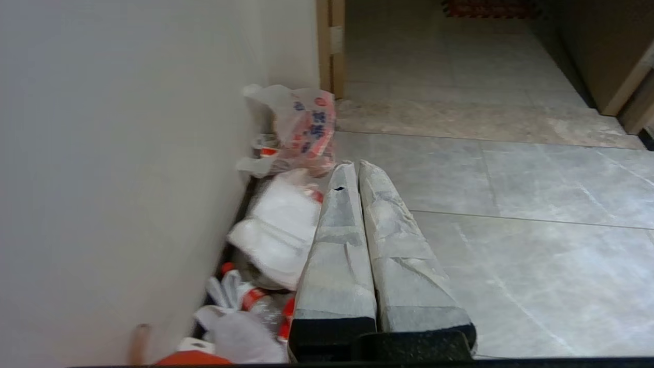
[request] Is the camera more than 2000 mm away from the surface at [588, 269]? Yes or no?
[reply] no
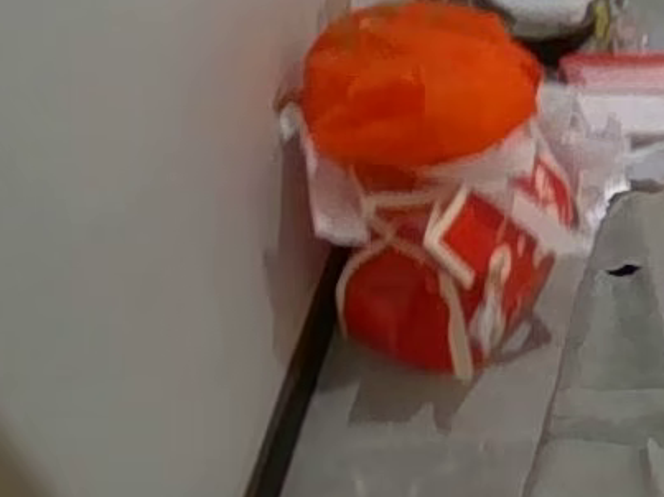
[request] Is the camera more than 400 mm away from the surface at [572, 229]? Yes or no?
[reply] yes
